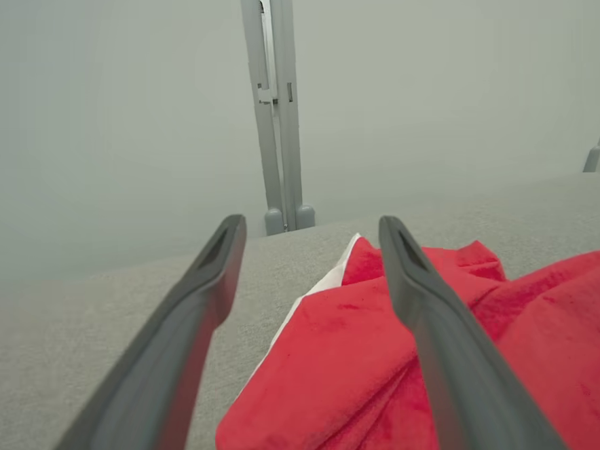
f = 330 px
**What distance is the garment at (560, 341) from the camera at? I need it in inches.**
8.9 inches

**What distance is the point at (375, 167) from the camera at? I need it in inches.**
29.5 inches

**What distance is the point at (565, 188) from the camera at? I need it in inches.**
19.3 inches

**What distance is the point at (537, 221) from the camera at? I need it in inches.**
15.9 inches

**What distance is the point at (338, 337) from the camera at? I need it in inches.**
8.9 inches

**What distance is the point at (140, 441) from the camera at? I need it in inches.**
2.1 inches

